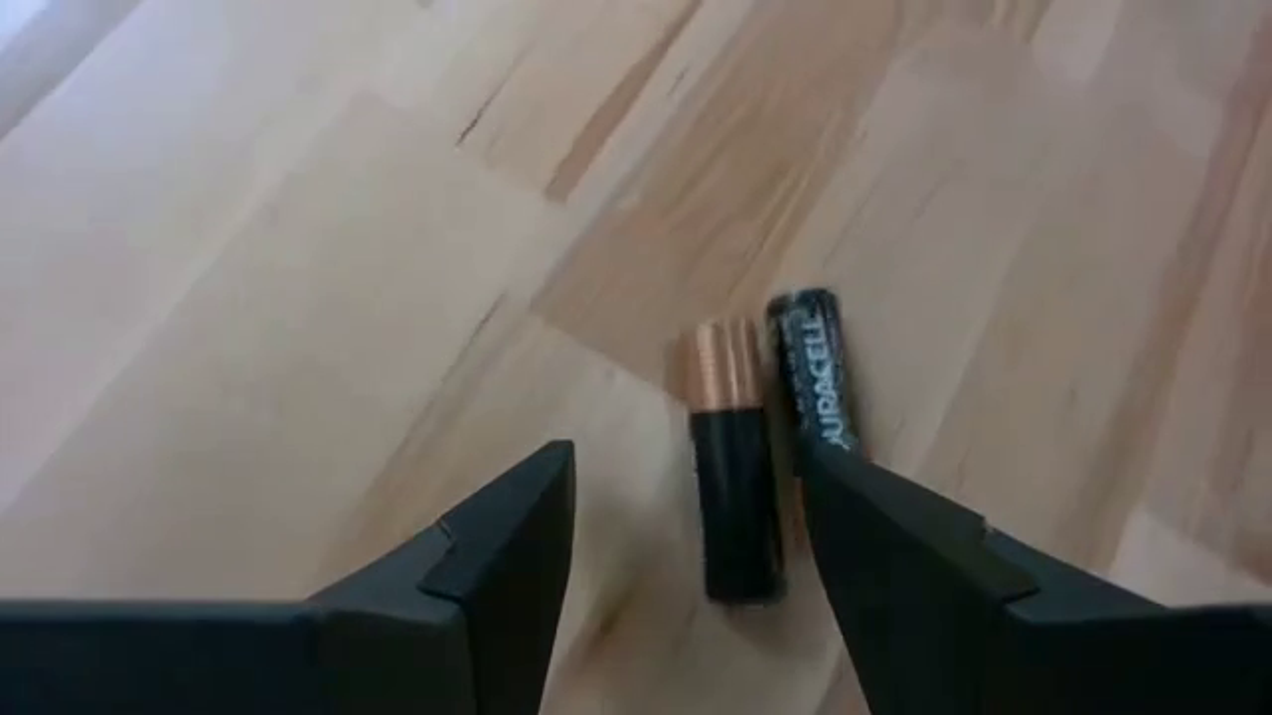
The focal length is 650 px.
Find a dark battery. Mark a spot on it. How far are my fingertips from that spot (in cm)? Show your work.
Where the fingertips would meet: at (699, 475), depth ≈ 11.0 cm
Dark battery: at (744, 578), depth ≈ 10.7 cm
Ahead = object depth − fingertip depth = 10.7 − 11.0 = -0.3 cm
Right of the fingertips ≈ 0.7 cm
Down from the fingertips ≈ 1.7 cm
Straight-line distance = √(ahead² + right² + down²) = √((-0.3)² + 0.7² + 1.7²) = 1.9 cm
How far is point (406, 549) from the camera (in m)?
0.067
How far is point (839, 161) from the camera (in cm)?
14.0
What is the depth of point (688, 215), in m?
0.132
